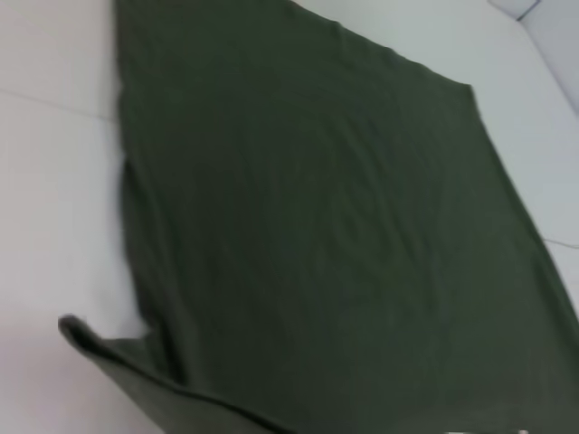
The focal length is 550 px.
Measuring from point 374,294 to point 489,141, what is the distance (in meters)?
0.38

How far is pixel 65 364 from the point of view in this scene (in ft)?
0.89

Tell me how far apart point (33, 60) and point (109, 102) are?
0.05m

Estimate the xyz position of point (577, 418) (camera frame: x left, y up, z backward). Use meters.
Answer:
(-0.262, -0.177, -0.495)

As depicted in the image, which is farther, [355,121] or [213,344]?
[355,121]

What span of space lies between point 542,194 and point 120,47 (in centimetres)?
56.8

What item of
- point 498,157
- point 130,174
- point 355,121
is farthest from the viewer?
point 498,157

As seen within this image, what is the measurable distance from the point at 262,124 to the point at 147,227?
0.540 feet

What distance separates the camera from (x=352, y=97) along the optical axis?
574 mm

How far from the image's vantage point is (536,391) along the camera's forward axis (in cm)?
48.2

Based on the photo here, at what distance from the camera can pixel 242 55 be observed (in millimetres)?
501

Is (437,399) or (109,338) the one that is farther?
(437,399)

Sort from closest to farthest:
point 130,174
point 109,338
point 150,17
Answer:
point 109,338 < point 130,174 < point 150,17

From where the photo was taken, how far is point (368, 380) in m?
0.38

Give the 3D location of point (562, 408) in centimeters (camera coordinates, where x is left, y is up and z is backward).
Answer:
(-24.5, -16.6, -49.0)

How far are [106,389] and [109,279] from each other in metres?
0.06

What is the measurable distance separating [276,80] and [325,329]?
246 millimetres

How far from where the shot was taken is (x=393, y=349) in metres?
0.41

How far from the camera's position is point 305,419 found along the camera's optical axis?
0.33 metres

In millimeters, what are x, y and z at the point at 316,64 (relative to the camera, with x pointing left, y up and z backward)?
(-34, 161, -570)

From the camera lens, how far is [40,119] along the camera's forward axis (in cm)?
33.9

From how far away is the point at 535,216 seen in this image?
682 millimetres
